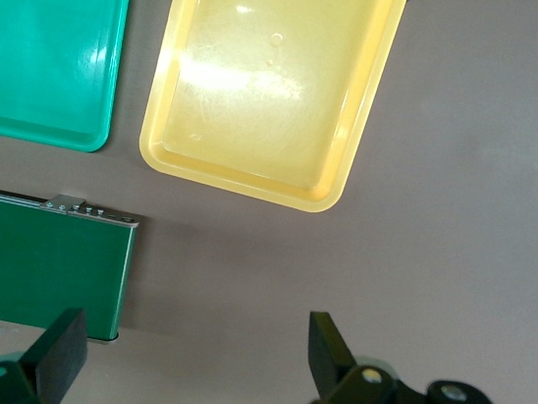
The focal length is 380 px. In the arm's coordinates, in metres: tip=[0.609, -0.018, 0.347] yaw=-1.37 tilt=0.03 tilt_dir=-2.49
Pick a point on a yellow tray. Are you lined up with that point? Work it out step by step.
Yellow tray: at (278, 71)
Where the gripper would land: (211, 188)
Offset right in the image ~ 0.087 m
Offset up in the image ~ 0.150 m
Image right, in the arm's axes = (cos(yaw), sin(yaw)) = (cos(-1.37), sin(-1.37)) = (0.199, -0.980)
Image up, in the arm's axes = (-sin(yaw), cos(yaw)) = (0.980, 0.199)
Move = offset right * image right + offset up * image up = 0.087 * (0.199, -0.980) + 0.150 * (0.980, 0.199) = (0.164, -0.055) m
New position = tip + move = (0.609, -0.018) + (0.164, -0.055) = (0.773, -0.073) m
Length of the move = sqrt(0.164**2 + (-0.055)**2) = 0.173 m
Lined up (within 0.02 m)? 0.173 >= 0.02, so no
